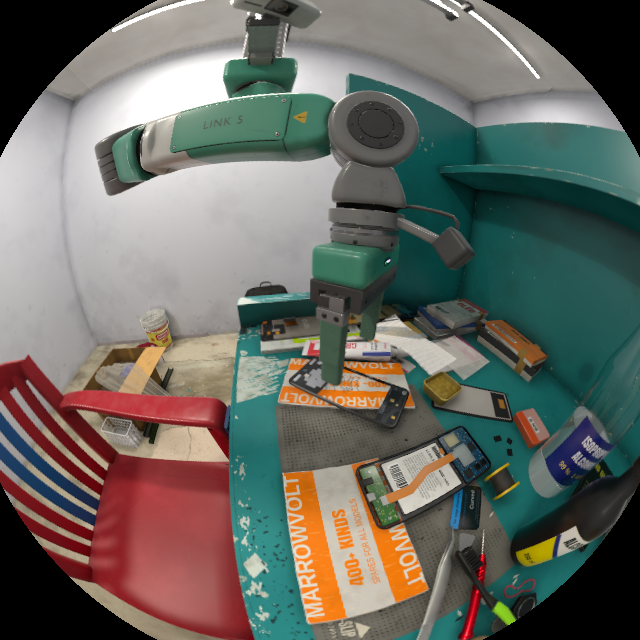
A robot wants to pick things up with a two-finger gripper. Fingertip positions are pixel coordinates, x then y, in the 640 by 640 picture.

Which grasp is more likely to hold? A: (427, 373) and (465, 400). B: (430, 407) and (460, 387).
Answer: B

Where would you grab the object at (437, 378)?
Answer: [[419, 400], [466, 391]]

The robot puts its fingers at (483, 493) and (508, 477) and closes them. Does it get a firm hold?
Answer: Yes

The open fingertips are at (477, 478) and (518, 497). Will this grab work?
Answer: No

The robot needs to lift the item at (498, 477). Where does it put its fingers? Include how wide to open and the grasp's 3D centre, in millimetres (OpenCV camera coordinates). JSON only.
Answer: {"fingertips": [[484, 466], [506, 505]], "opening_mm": 58, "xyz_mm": [187, 176, 125]}

